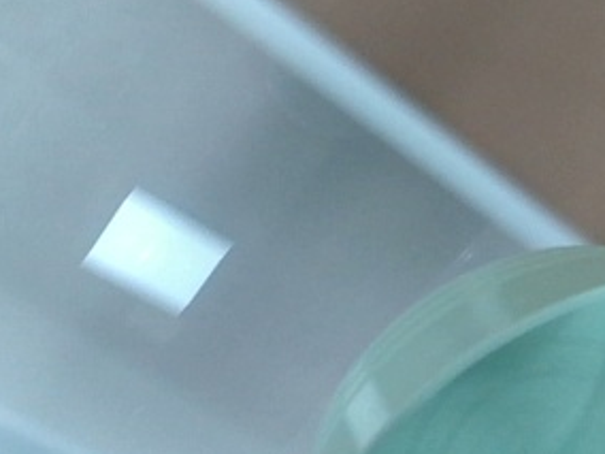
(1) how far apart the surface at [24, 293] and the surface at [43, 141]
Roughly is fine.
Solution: 67 millimeters.
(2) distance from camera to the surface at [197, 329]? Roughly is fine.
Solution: 361 millimeters.
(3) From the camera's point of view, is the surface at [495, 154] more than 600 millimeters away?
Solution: Nope.
